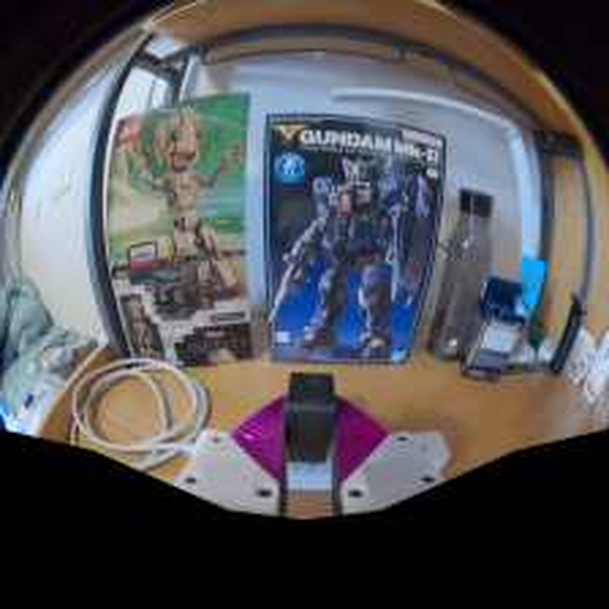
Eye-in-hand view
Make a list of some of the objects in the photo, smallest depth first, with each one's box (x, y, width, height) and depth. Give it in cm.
1. coiled white cable: [71, 359, 138, 111], 16.9 cm
2. Gundam model kit box: [266, 114, 180, 248], 22.0 cm
3. Gundam model kit box: [106, 95, 147, 269], 22.5 cm
4. small dark blue box: [462, 275, 65, 108], 22.9 cm
5. clear water bottle: [427, 188, 65, 174], 25.1 cm

